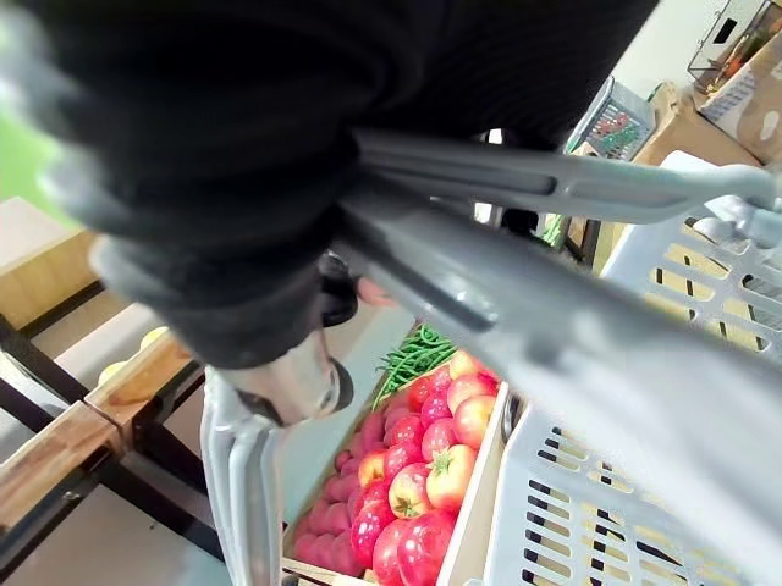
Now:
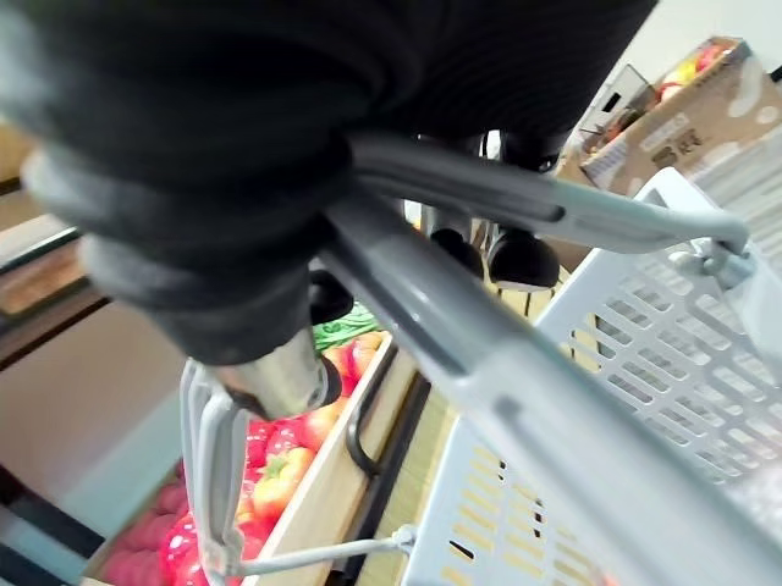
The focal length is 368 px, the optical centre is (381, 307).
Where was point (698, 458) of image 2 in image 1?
out of view
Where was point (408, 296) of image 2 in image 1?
moved
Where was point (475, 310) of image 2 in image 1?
moved
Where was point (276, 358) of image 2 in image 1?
on the gripper
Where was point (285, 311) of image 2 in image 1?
on the gripper
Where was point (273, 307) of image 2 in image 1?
on the gripper
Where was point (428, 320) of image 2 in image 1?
moved
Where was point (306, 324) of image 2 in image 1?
on the gripper
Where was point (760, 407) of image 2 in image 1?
out of view
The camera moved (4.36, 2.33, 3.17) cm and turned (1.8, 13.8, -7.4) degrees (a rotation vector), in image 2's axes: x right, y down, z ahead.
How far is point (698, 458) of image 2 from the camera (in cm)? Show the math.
Same point in image 1: out of view, so can't triangulate
Depth by eye: about 25.8 cm
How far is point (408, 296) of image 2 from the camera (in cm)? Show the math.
Same point in image 1: it moved, so can't triangulate
Depth by eye: about 6.0 cm
